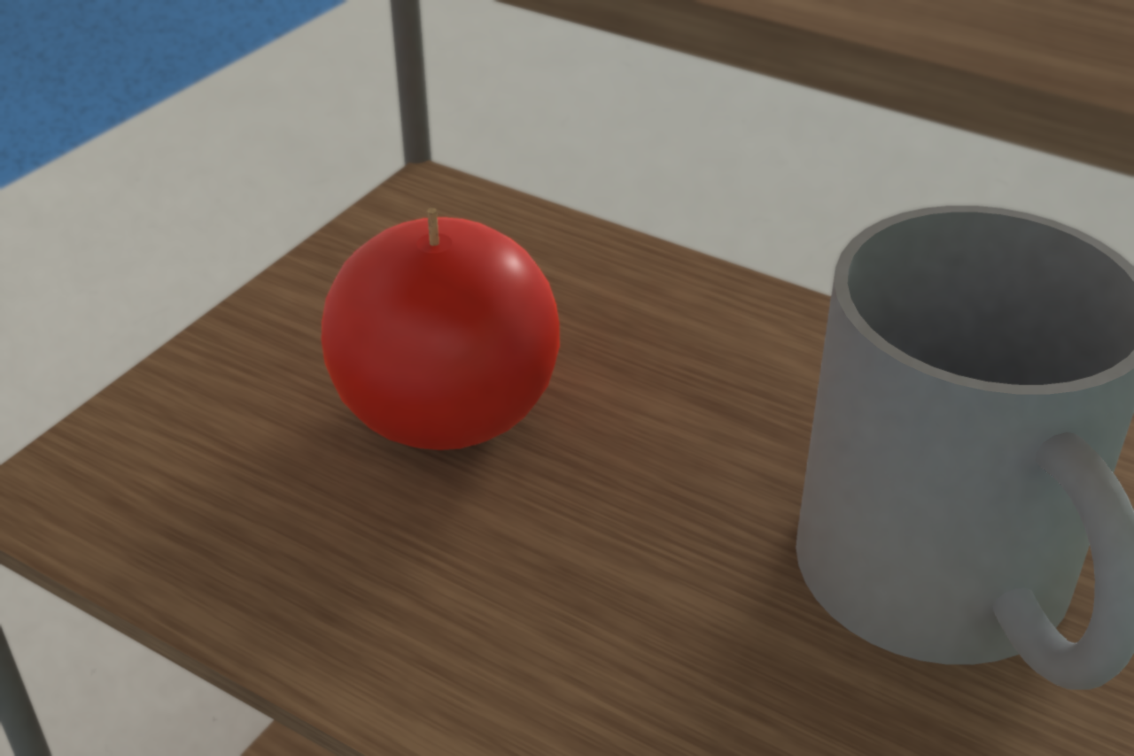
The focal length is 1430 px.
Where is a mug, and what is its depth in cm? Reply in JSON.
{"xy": [970, 462], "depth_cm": 30.2}
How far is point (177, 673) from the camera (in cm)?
60.2
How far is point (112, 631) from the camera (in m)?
0.619
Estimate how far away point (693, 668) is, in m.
0.342
